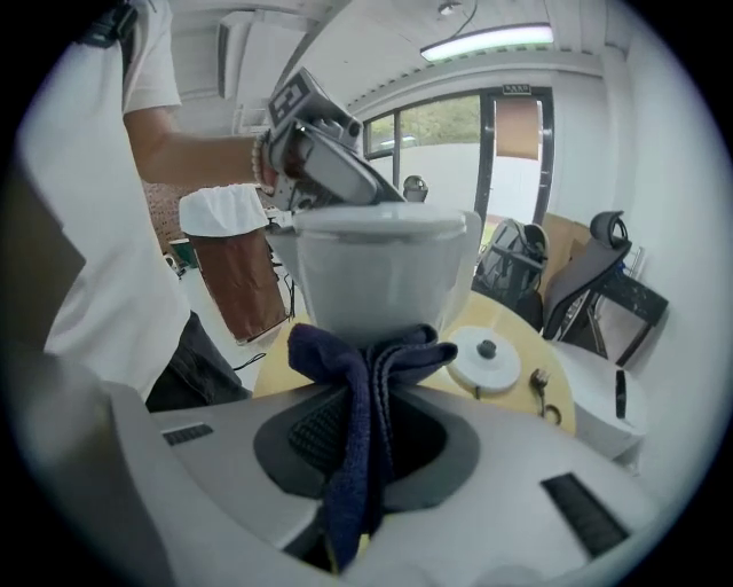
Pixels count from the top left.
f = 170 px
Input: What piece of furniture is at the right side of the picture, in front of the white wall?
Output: It is a dark office chair with a headrest.
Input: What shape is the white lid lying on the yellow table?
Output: Round
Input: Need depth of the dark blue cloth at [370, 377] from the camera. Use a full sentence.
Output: The camera sees the dark blue cloth at [370, 377] at a depth of 0.090 meters.
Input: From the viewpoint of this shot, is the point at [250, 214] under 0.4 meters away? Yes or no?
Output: No
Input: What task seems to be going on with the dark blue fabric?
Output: Handling a cloth with grippers
